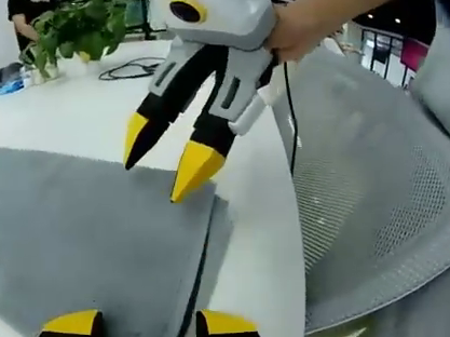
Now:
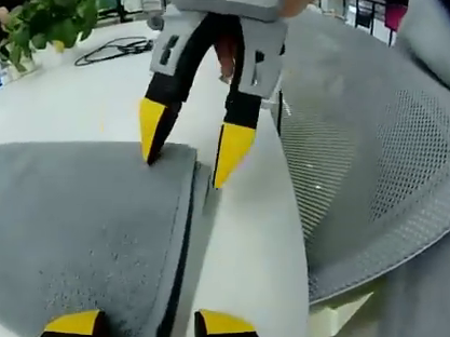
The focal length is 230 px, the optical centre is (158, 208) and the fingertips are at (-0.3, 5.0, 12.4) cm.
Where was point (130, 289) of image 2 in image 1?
[145, 304]
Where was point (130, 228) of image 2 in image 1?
[150, 250]
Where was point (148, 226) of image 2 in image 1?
[168, 249]
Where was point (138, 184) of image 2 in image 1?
[160, 210]
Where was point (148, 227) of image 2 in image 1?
[164, 250]
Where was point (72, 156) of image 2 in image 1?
[93, 171]
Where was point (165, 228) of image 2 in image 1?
[182, 253]
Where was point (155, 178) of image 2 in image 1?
[177, 207]
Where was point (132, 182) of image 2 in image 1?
[154, 207]
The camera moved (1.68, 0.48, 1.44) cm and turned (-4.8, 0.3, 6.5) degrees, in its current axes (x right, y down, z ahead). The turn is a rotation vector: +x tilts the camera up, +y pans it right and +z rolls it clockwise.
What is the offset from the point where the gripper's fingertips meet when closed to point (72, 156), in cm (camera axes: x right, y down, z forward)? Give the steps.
In image 1: (93, 171)
Lens distortion: too large to triangulate
Depth by eye ~ 21.1 cm
Right of the camera ~ -8.4 cm
Down from the camera ~ -5.2 cm
Offset = (right, down, depth) - fingertips = (-8.4, -5.2, 21.1) - (-0.3, 5.0, 12.4) = (-8.1, -10.2, 8.7) cm
Between the fingers? no
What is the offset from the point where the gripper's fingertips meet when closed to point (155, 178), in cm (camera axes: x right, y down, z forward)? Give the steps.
In image 1: (177, 207)
Lens distortion: small
With the camera's turn undone = (177, 207) rotated by (4.8, -0.3, -6.5) degrees = (175, 186)
Parallax in x = 175 - 155 = 20 px
Pixels from centre = 175 - 158 = 17 px
Depth = (focal length * move right - pixels from centre * move ahead) / parallax = (230 * 1.68 - 17 * 1.44) / 20 = (386.4 - 24.48) / 20 = 361.92 / 20 = 18.1 cm
Right of the camera = (x - centre x) * depth / focal length = (155 - 158) * 18.1 / 230 = -0.2 cm
Down from the camera = (y - centre y) * depth / focal length = (178 - 208) * 18.1 / 230 = -2.4 cm
Offset = (right, down, depth) - fingertips = (-0.2, -2.4, 18.1) - (-0.3, 5.0, 12.4) = (0.1, -7.4, 5.7) cm
Between the fingers? no
